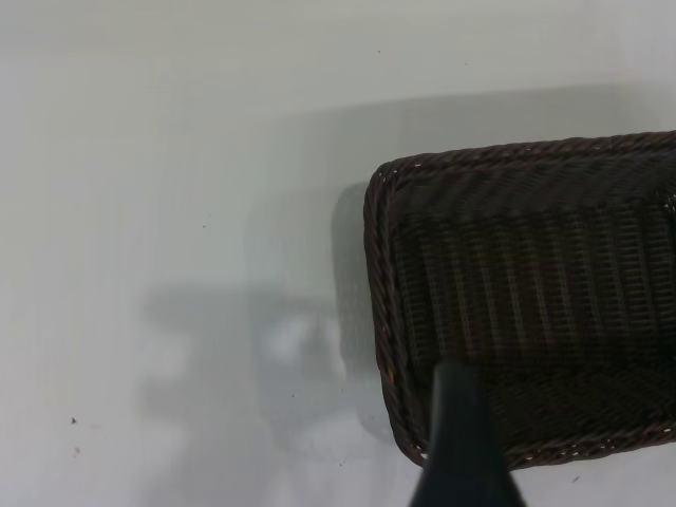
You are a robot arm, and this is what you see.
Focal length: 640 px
Prompt: At what distance from the camera does the spot at pixel (x=444, y=74) appear in cm? No need to be exact. Don't use digits.
Response: Fifty-four centimetres.

Prompt: At what distance from the camera does the spot at pixel (x=509, y=94) appear in cm? No need to be exact. Don't use digits.
Response: Fifty-five centimetres.

Prompt: At what distance from the camera does the spot at pixel (x=268, y=58) appear in cm? No need to be exact. Don't use digits.
Response: Fifty-two centimetres.

